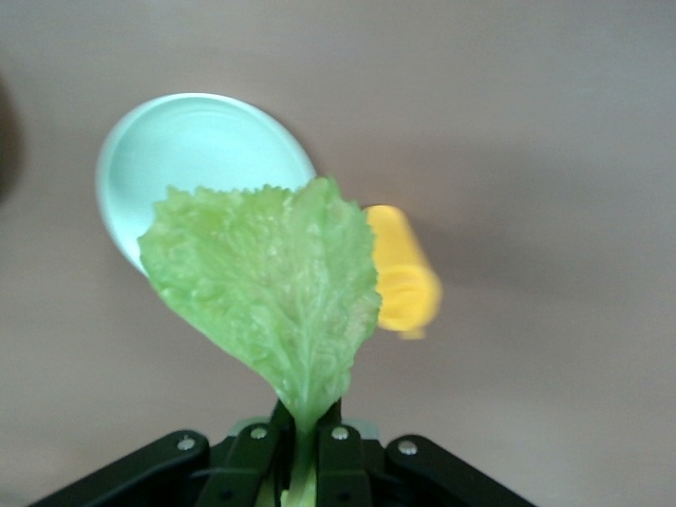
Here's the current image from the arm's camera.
the yellow bottle @ (402,283) depth estimate	0.27 meters
spatial distance the yellow bottle @ (402,283) to the green lettuce leaf @ (270,281)	0.15 meters
viewer distance to the green lettuce leaf @ (270,281)	0.13 meters
excess range of the surface at (651,303) relative to the surface at (278,266)	0.30 meters
3D distance between the surface at (59,440) and the surface at (129,473)	0.58 meters
